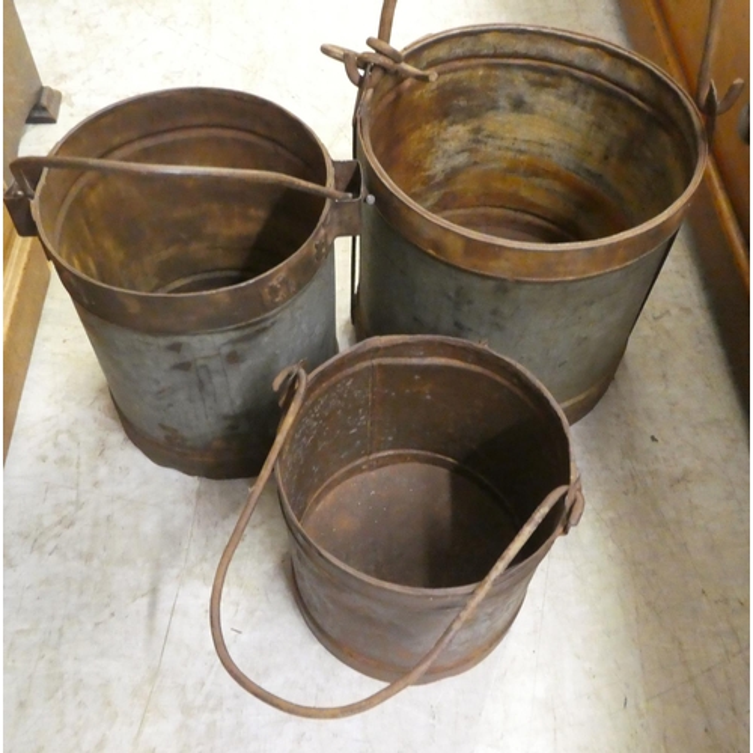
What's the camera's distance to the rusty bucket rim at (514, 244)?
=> 91.1 cm
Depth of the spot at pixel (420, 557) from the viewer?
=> 100.2 cm
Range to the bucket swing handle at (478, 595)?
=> 78.9 cm
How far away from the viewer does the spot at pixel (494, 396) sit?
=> 96.8 cm
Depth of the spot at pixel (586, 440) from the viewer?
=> 111.6 cm
